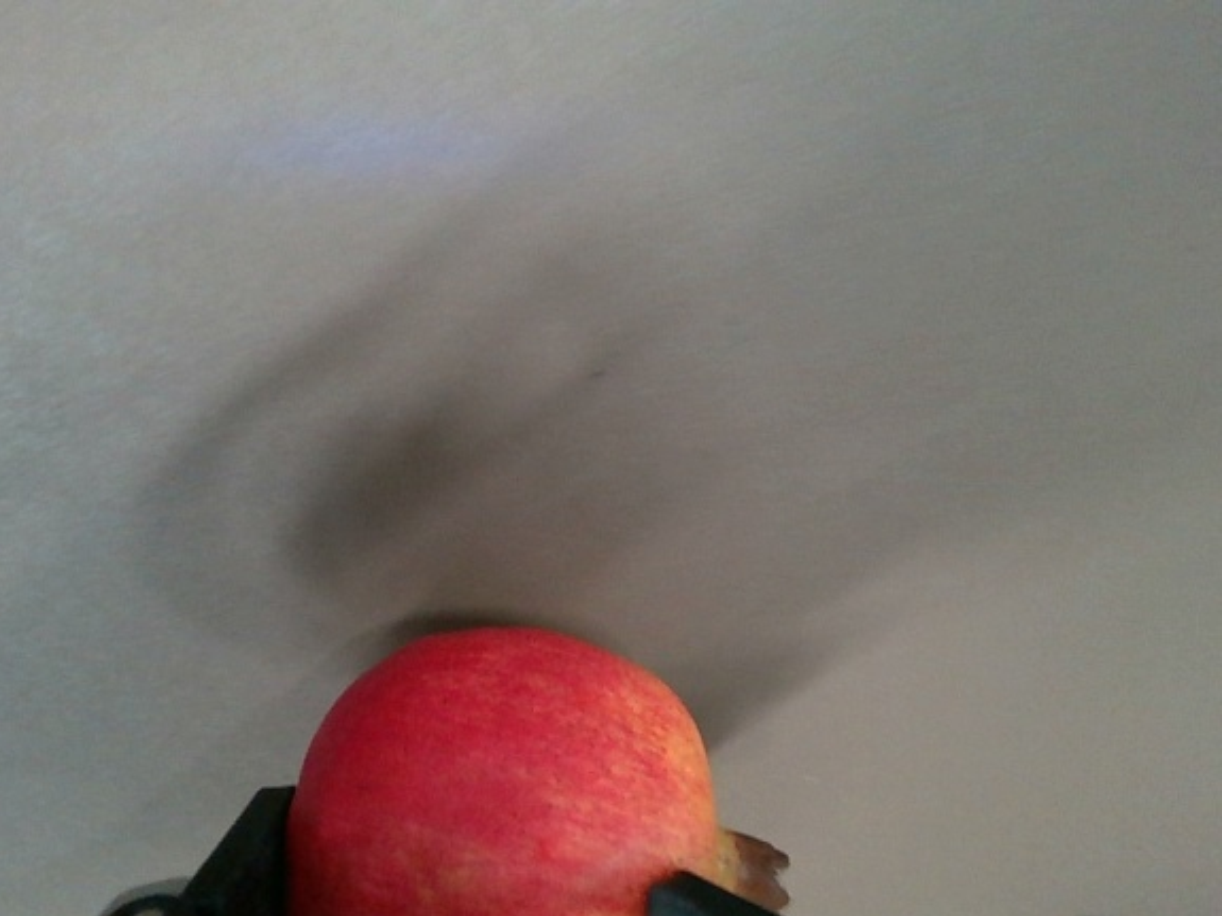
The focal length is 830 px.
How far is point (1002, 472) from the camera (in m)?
0.17
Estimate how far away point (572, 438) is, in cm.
15.2
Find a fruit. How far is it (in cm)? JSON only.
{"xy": [506, 781], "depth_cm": 12.0}
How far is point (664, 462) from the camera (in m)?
0.16
